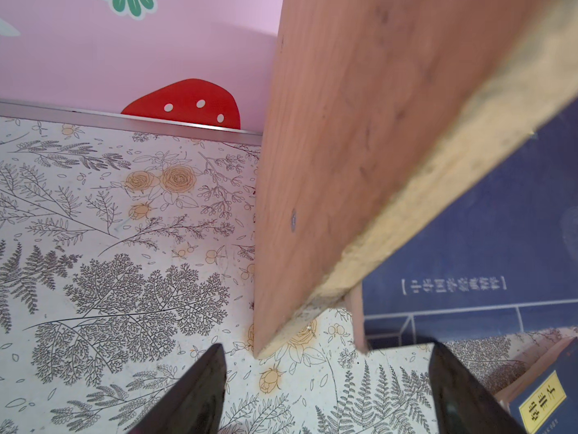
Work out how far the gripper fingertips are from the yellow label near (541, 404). around 0.392 m
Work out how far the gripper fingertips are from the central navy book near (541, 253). around 0.102 m
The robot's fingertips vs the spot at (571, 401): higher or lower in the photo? higher
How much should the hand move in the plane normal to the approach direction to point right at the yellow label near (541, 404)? right: 0.259 m, then down: 0.265 m
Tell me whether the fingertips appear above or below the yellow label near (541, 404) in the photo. above
